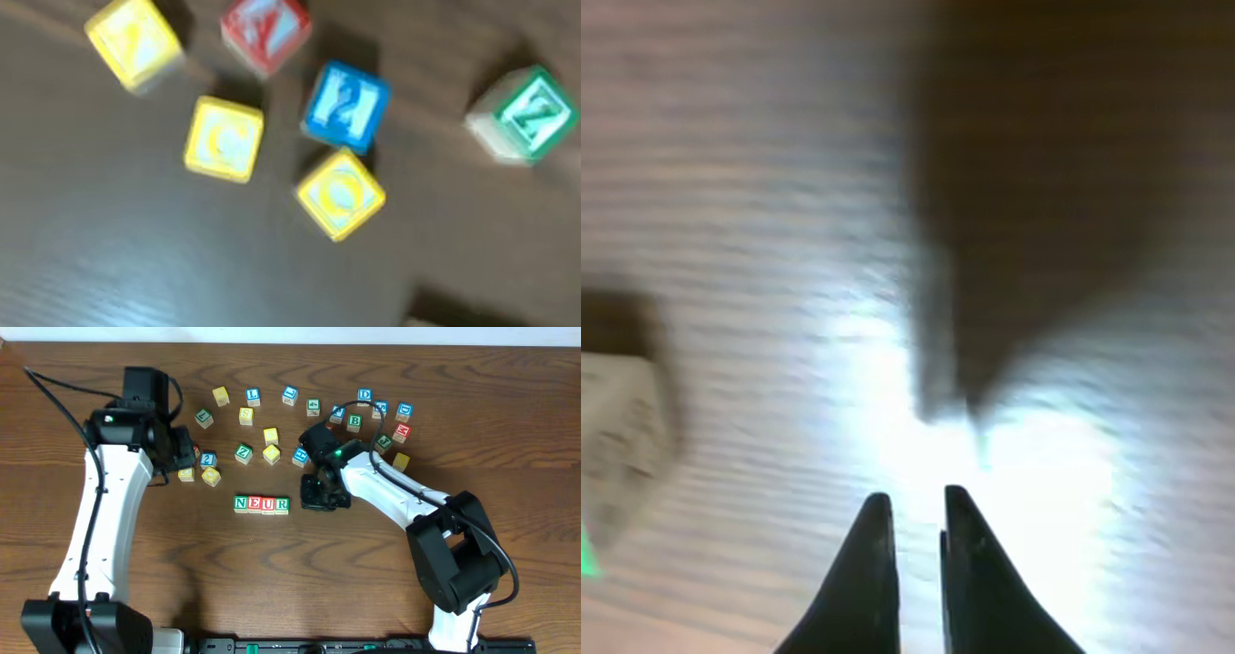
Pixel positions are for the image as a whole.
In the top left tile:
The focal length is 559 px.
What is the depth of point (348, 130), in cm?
24.3
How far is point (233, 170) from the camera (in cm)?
24.5
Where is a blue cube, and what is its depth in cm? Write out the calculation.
Location: (345, 103)
Endpoints: (332, 144), (361, 71)
Span in pixels = sqrt((361 - 332)^2 + (144 - 71)^2) = 79 px
True span ≈ 3.4 cm
Distance from the camera = focal length * true span / span in pixels = 559 * 3.4 / 79 = 24.1 cm
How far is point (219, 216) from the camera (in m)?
0.278
